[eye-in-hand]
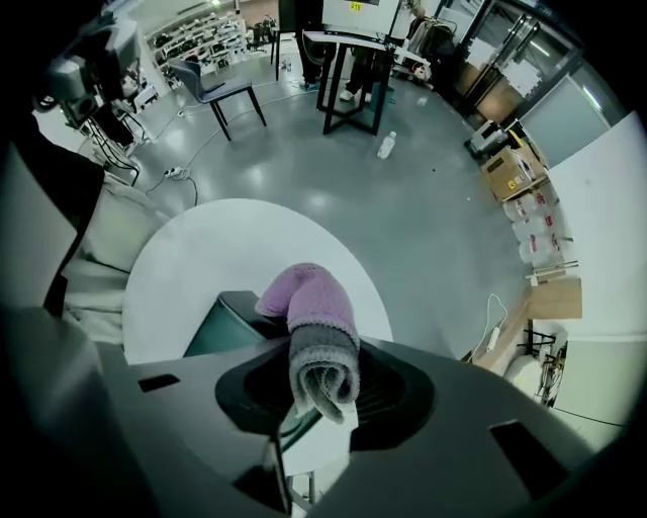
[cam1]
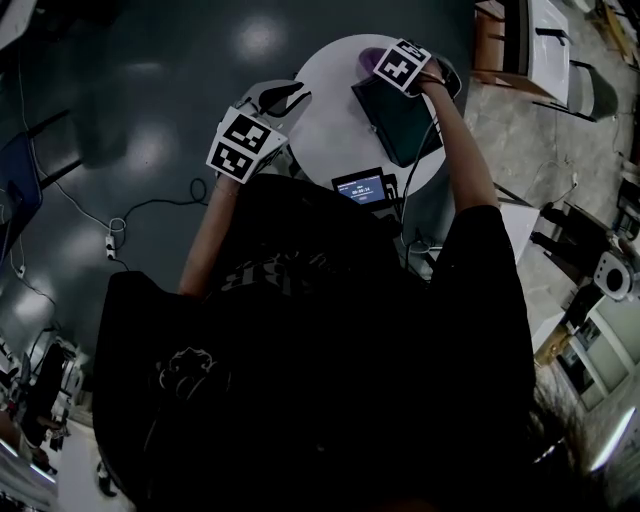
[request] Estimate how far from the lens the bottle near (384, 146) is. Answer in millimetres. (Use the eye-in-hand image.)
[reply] 960 mm
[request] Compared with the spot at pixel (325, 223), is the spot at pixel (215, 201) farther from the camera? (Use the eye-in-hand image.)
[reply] no
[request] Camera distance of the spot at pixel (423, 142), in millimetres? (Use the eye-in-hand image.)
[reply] 1191 mm
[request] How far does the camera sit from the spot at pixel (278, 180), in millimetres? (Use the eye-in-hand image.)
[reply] 967 mm
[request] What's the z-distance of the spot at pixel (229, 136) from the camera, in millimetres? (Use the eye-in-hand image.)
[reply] 990 mm
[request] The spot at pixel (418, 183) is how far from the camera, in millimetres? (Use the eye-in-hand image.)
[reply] 1059 mm
